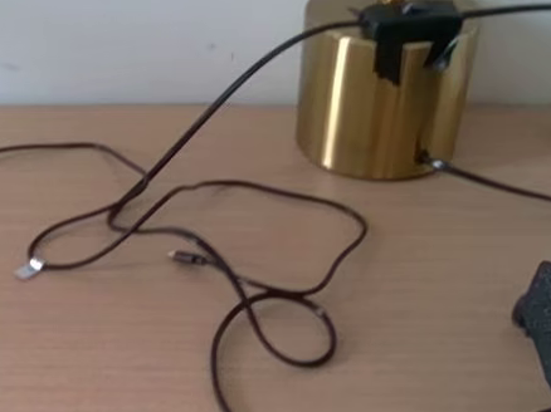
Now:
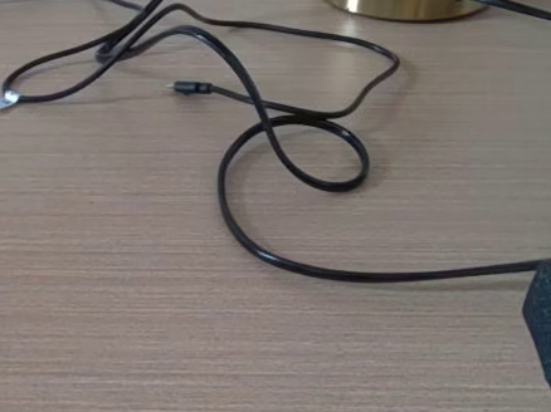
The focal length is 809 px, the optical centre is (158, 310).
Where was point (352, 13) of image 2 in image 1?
[329, 170]
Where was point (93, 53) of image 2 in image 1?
[104, 218]
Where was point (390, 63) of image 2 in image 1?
[360, 229]
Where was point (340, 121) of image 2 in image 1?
[314, 297]
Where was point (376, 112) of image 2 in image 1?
[346, 283]
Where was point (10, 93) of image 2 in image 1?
[35, 260]
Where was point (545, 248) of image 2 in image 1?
out of view
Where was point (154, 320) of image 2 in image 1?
out of view
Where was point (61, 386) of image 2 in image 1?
out of view
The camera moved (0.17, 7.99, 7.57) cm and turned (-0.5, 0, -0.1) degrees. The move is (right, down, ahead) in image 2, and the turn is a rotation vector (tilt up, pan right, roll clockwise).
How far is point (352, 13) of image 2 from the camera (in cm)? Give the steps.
Match in image 1: (329, 170)
Lens distortion: small
Without the rotation = (329, 170) rotated by (0.5, 0, 0.1) degrees = (330, 163)
Parallax in y = 163 - 13 = 150 px
Pixels from centre = 163 - 310 = -147 px
Depth = (focal length * move down - pixels from centre * move ahead) / parallax = (809 * 7.99 - (-147) * 7.57) / 150 = (6463.91 - (-1112.79)) / 150 = 7576.7 / 150 = 50.5 cm
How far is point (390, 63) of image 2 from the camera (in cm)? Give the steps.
Match in image 1: (360, 229)
Lens distortion: small
Without the rotation = (360, 229) rotated by (0.5, 0, 0.1) degrees = (360, 222)
Parallax in y = 222 - 63 = 159 px
Pixels from centre = 222 - 310 = -88 px
Depth = (focal length * move down - pixels from centre * move ahead) / parallax = (809 * 7.99 - (-88) * 7.57) / 159 = (6463.91 - (-666.16)) / 159 = 7130.07 / 159 = 44.8 cm
